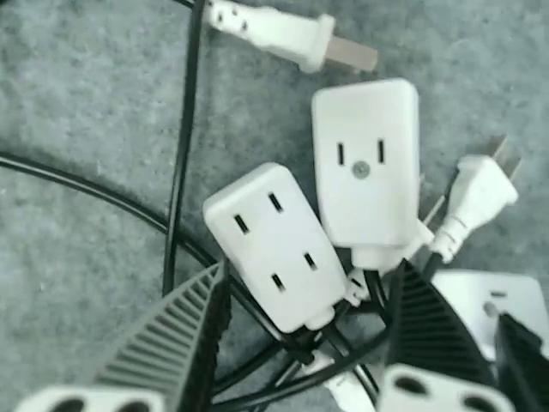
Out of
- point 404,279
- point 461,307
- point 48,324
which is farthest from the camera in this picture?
point 461,307

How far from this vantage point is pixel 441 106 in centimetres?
14.9

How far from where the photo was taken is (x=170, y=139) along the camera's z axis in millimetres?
126

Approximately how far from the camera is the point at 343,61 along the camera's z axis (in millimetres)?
119

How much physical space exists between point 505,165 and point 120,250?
15.4 cm

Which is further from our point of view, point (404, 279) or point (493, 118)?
point (493, 118)

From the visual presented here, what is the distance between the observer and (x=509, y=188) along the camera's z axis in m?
0.147

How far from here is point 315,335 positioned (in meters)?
0.136

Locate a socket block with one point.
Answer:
[270, 245]

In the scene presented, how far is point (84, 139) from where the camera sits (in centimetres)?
12.0

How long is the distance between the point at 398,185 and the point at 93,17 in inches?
4.10

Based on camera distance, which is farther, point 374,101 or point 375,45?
point 375,45

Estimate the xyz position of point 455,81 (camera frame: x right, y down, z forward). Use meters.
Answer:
(0.070, -0.048, 0.148)

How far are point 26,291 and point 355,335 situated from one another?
12.0 centimetres

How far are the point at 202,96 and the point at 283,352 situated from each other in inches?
3.93

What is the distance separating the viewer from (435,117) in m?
0.149

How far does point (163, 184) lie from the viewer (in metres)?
0.128

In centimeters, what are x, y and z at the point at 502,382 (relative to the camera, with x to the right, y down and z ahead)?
(6.8, 5.2, 11.5)
